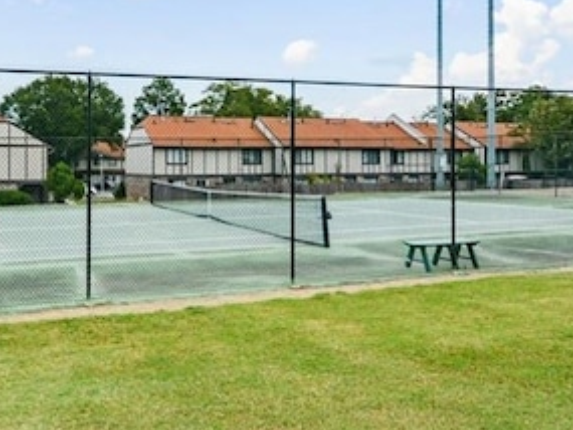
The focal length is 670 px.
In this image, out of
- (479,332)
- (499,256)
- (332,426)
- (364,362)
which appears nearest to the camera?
(332,426)

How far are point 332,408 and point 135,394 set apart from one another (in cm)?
127

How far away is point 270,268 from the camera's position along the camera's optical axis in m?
10.5

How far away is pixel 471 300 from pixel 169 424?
478 centimetres

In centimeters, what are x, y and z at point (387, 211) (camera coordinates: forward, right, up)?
(2281, 312, 14)

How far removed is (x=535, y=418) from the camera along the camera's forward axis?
435cm

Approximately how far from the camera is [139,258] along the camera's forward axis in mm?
11415

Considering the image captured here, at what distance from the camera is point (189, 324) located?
6441 millimetres

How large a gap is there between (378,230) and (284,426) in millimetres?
13100

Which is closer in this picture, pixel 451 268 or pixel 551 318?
pixel 551 318

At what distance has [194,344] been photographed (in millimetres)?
5725

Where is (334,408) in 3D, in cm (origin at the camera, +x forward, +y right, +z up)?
(437, 27, -119)

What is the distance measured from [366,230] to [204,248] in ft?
17.3

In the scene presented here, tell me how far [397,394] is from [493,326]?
232 centimetres

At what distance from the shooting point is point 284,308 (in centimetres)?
725

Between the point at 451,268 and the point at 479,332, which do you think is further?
the point at 451,268

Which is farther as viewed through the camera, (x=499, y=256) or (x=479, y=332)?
(x=499, y=256)

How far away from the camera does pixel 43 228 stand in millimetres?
17260

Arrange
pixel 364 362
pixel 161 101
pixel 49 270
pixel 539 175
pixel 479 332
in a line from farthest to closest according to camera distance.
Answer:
1. pixel 161 101
2. pixel 539 175
3. pixel 49 270
4. pixel 479 332
5. pixel 364 362

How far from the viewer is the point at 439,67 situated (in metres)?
37.9

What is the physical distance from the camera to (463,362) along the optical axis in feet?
17.9

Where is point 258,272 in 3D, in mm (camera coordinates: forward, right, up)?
(10101, -455, -835)

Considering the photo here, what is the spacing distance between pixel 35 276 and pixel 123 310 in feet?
10.2
